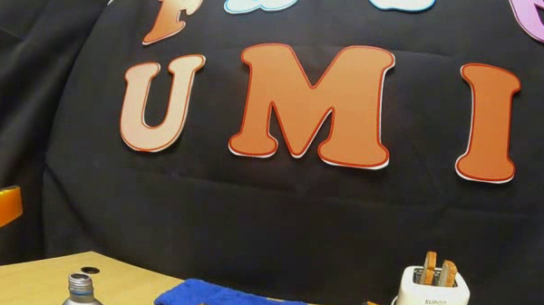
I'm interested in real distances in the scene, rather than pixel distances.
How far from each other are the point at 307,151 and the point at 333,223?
7.09 inches

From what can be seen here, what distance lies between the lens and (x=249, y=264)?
0.61 meters

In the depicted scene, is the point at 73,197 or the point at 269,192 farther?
the point at 73,197

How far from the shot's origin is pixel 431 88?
52.9cm

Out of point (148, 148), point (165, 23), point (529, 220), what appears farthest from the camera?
point (165, 23)

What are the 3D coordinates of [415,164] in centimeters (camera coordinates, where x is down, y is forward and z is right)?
(2.1, 52.6, 28.6)

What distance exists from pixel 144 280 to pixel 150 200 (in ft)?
0.78

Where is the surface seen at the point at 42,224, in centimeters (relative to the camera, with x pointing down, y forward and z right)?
(27.8, 81.5, -88.7)

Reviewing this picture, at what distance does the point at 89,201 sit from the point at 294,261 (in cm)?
66.2

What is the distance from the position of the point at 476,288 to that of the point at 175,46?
1085 mm

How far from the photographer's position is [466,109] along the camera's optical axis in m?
0.49

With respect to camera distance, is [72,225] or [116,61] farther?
[116,61]

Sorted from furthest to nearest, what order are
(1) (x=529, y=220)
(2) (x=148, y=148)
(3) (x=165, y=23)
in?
1. (3) (x=165, y=23)
2. (2) (x=148, y=148)
3. (1) (x=529, y=220)

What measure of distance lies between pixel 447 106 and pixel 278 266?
1.763 ft

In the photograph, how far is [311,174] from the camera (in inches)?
23.46

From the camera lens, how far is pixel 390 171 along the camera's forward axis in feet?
1.78

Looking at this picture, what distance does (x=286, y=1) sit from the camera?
728mm

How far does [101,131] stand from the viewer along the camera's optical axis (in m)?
0.81

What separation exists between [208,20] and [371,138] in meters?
0.64

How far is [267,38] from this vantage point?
27.62 inches

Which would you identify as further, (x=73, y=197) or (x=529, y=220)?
(x=73, y=197)

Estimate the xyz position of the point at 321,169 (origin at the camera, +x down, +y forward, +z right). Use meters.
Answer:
(0.040, 0.590, 0.102)

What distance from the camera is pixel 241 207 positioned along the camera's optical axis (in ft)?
2.08
